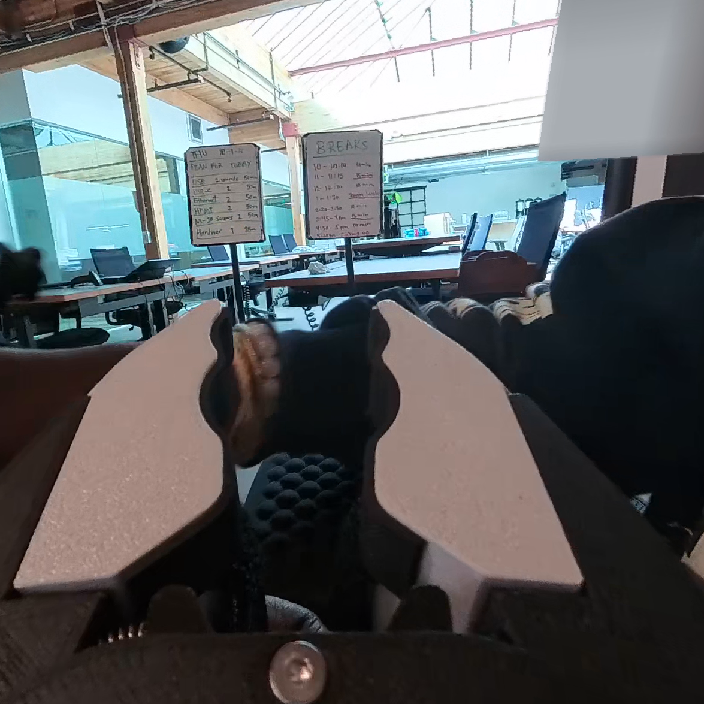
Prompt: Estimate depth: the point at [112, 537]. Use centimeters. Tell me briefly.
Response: The camera is 6.4 cm from the point at [112, 537].

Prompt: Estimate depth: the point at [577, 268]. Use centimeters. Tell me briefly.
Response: The camera is 30.6 cm from the point at [577, 268].

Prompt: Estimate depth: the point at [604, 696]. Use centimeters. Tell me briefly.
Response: The camera is 5.5 cm from the point at [604, 696].

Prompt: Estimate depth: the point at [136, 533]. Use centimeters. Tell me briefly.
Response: The camera is 6.5 cm from the point at [136, 533].

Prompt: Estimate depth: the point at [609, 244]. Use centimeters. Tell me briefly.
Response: The camera is 29.7 cm from the point at [609, 244].

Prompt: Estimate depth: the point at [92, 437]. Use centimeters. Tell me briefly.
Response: The camera is 7.9 cm from the point at [92, 437].

